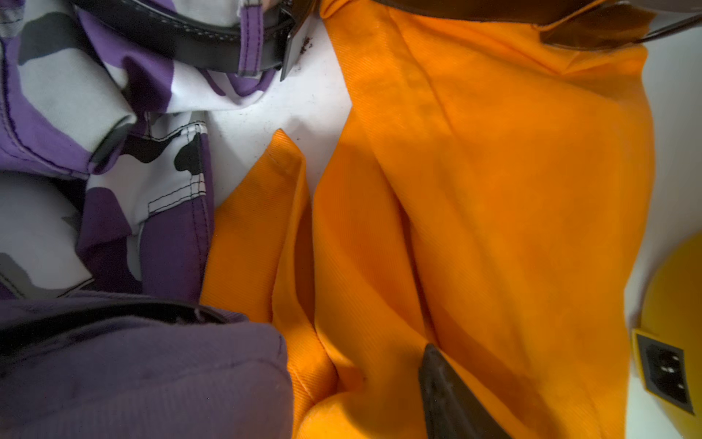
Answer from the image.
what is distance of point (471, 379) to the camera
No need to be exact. 10 cm.
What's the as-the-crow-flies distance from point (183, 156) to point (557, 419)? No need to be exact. 24 cm.
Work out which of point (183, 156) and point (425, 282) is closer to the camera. Point (425, 282).
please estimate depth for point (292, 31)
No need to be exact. 14 cm.
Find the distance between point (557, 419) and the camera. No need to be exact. 10 cm.
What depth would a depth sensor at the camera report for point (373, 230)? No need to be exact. 13 cm.
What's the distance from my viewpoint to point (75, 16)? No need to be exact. 12 cm.
